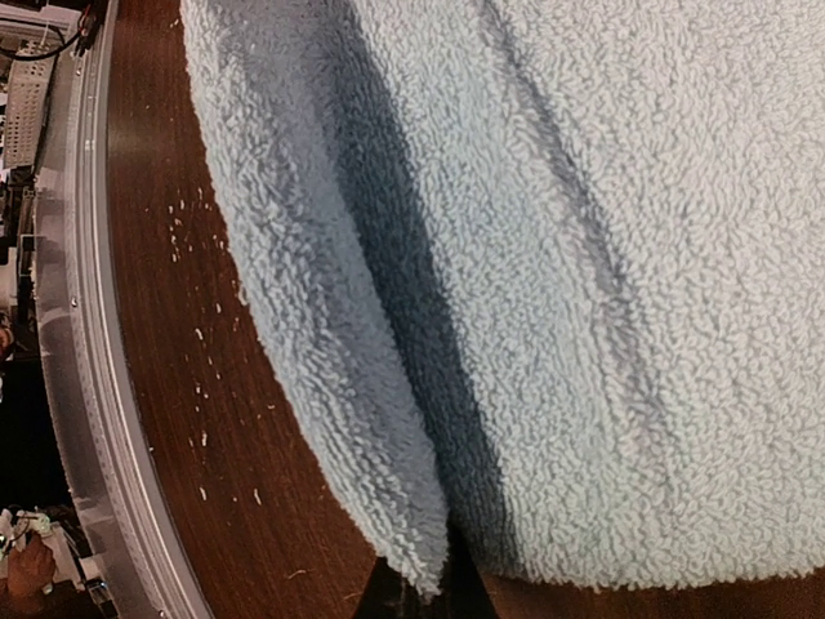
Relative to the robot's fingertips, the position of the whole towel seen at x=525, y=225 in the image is higher.
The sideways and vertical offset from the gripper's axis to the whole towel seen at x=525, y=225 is 1.5 cm to the right and 7.2 cm up.
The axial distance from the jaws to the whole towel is 0.5 cm.
